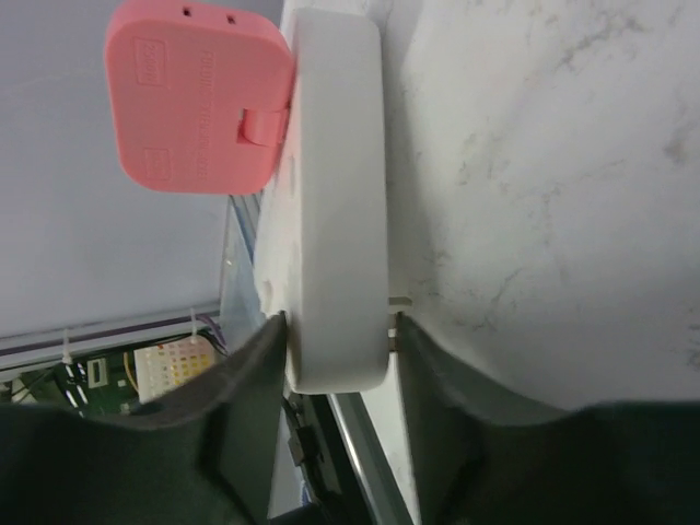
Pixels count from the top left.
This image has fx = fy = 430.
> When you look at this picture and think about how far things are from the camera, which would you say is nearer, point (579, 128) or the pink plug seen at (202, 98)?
Point (579, 128).
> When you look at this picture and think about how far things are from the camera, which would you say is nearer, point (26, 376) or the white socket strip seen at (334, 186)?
The white socket strip seen at (334, 186).
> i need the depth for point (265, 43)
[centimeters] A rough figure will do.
13 cm.
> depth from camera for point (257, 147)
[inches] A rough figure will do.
6 in.
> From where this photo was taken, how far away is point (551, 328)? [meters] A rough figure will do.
0.11 m.
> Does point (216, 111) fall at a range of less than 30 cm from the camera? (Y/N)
Y.
